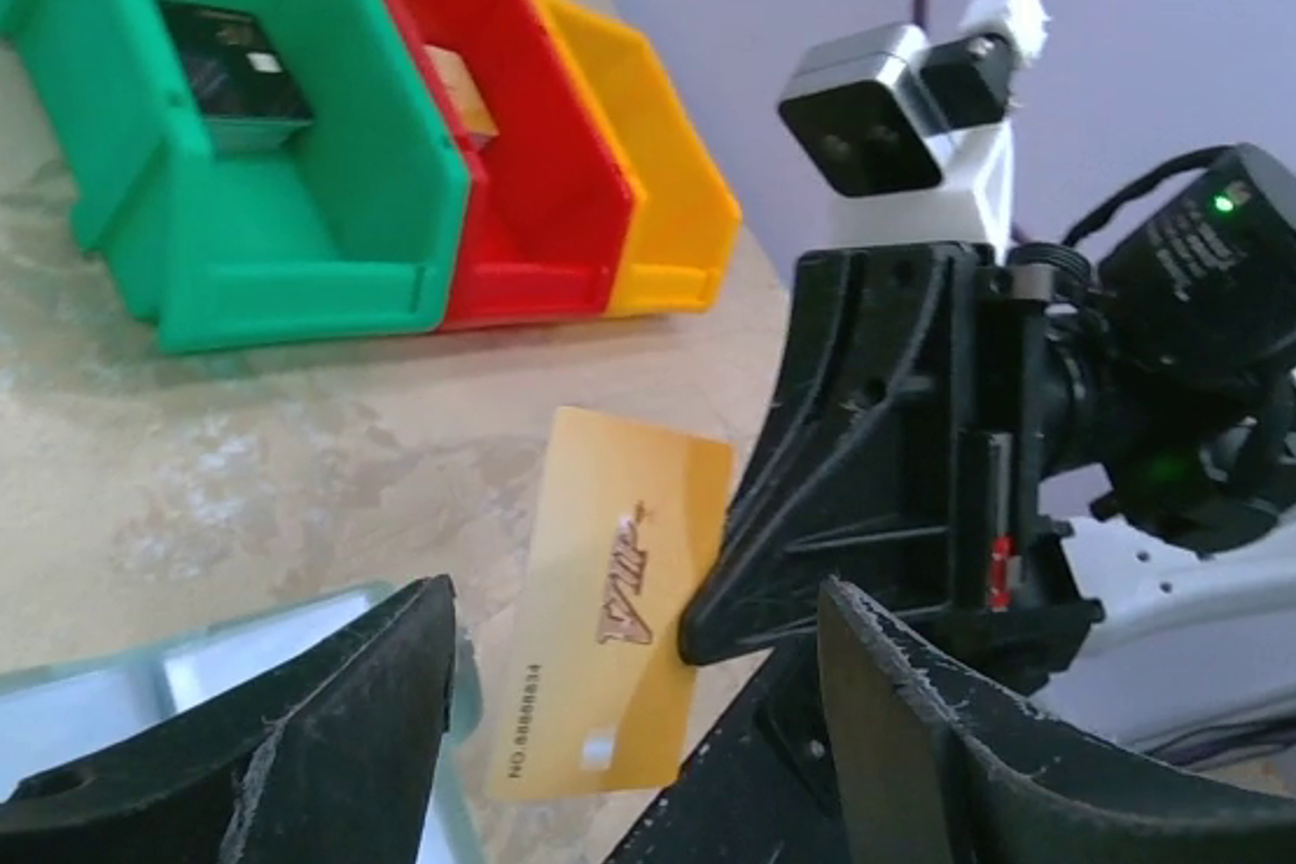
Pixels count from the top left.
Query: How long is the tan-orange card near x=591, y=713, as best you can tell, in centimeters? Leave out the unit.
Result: 8.4
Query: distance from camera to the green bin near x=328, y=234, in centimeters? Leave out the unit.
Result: 39.9
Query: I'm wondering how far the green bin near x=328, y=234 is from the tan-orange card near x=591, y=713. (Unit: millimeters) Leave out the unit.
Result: 283
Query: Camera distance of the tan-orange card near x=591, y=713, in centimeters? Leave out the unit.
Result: 20.5
